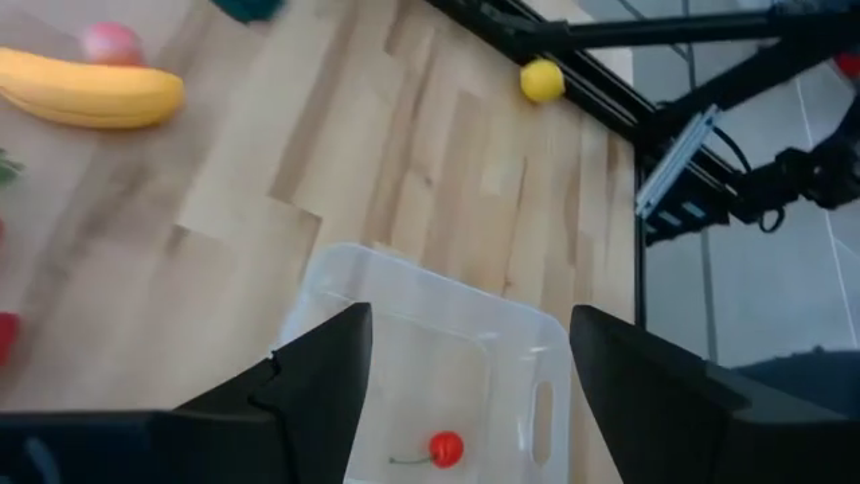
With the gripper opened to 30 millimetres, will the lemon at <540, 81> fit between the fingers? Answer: no
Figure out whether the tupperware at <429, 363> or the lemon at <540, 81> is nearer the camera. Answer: the tupperware
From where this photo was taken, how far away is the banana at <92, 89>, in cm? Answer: approximately 24.6 centimetres
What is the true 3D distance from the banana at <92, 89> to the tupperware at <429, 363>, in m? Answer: approximately 0.281 metres
